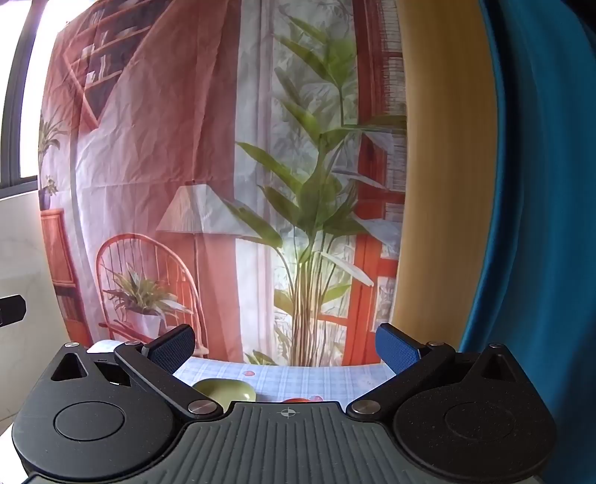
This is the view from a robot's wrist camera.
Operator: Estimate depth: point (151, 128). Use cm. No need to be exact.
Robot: About 61 centimetres
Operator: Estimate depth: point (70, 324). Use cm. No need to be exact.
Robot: About 91 centimetres
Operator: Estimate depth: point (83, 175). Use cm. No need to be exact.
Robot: About 69 centimetres
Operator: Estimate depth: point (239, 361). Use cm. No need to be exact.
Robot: About 79 centimetres
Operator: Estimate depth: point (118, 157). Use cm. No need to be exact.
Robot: About 65 centimetres
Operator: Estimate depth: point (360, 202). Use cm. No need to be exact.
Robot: About 60 centimetres
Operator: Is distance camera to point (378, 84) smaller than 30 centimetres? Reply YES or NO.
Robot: NO
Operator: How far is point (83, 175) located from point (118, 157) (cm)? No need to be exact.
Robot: About 17 centimetres
